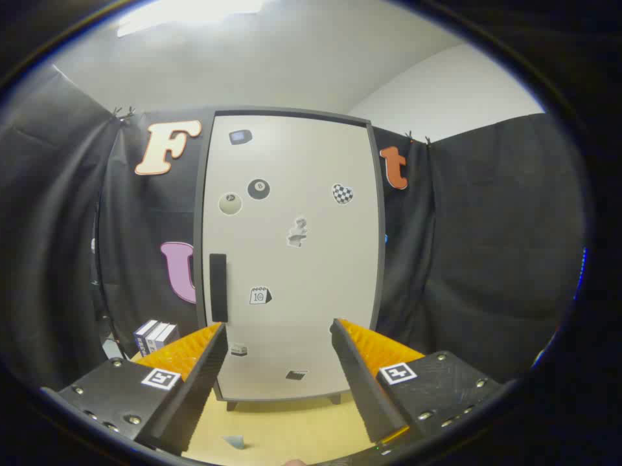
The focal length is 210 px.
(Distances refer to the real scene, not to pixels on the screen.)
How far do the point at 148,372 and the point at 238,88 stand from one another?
2611mm

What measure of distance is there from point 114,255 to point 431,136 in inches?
81.46

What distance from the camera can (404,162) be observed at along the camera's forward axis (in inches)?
42.96

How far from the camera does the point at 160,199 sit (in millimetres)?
680

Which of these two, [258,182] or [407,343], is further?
[407,343]

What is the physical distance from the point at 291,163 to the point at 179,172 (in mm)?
607

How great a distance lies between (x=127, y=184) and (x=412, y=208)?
1.420 m

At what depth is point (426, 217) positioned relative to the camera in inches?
44.00

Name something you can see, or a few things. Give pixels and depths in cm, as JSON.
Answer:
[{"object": "handle", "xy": [219, 287], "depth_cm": 32.6}, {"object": "cabinet door", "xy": [308, 259], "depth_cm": 37.7}]

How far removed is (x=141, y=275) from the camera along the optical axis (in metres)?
0.638

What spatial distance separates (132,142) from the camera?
2.097ft

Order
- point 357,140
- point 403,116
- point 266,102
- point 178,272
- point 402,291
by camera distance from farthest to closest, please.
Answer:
point 266,102 → point 403,116 → point 402,291 → point 178,272 → point 357,140

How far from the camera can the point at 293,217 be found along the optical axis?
37.0 centimetres

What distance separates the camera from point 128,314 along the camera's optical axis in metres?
0.596

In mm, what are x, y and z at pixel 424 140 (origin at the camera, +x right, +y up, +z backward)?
(808, 730, -1179)

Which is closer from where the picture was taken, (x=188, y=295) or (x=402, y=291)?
(x=188, y=295)

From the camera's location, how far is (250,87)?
1739 mm

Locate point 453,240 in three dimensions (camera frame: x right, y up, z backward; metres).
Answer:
(0.819, -0.037, -1.016)
